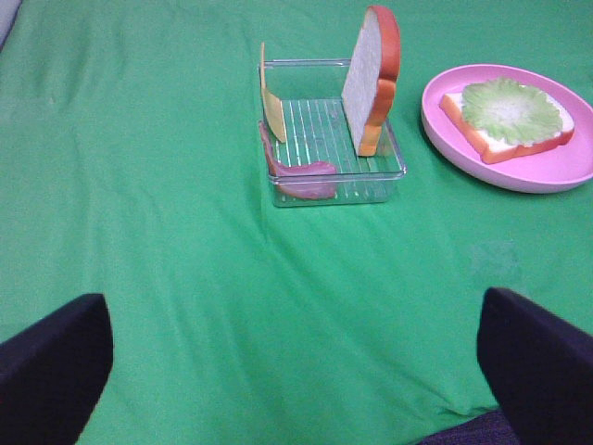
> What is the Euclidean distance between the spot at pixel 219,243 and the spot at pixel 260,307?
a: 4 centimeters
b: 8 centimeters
b
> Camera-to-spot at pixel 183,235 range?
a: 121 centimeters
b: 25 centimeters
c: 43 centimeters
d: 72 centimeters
c
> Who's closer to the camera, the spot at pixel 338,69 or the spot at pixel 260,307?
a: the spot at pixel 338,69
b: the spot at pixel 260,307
b
